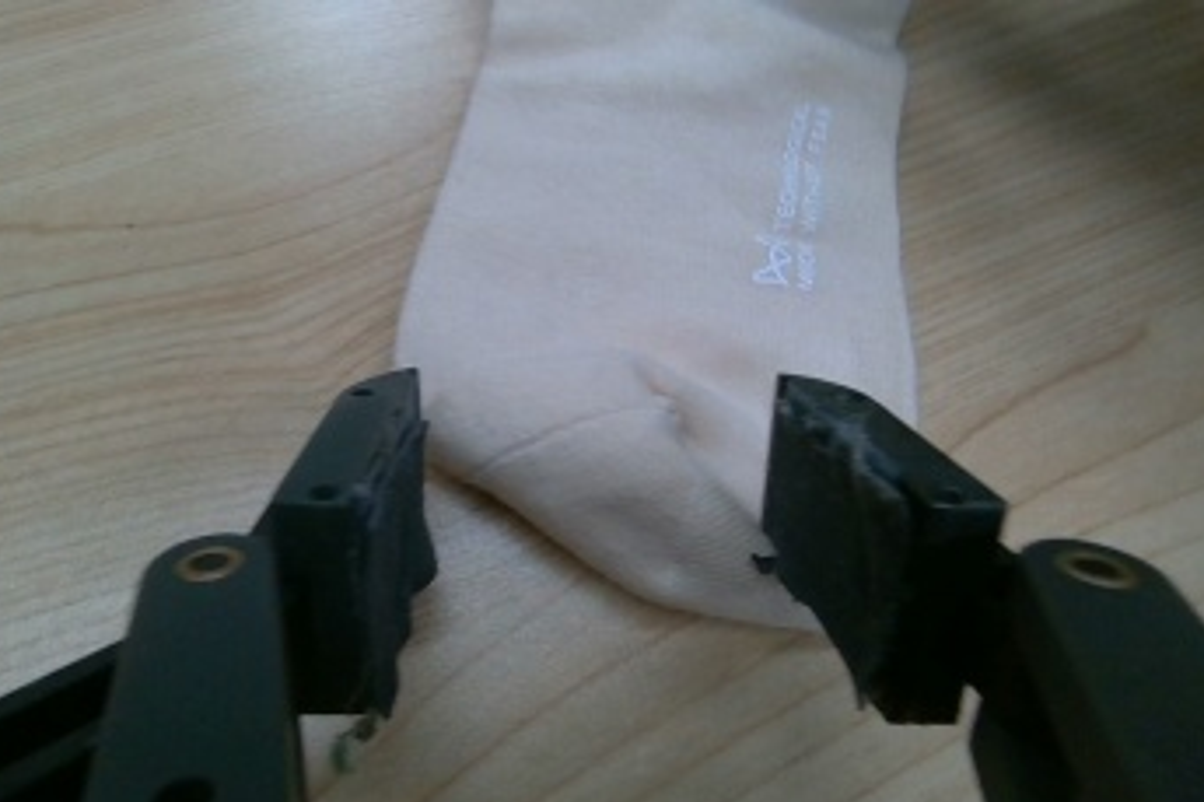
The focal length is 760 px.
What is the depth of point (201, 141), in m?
0.138
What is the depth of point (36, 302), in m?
0.123
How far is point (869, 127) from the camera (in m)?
0.151
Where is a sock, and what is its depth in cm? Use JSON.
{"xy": [659, 257], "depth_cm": 13.4}
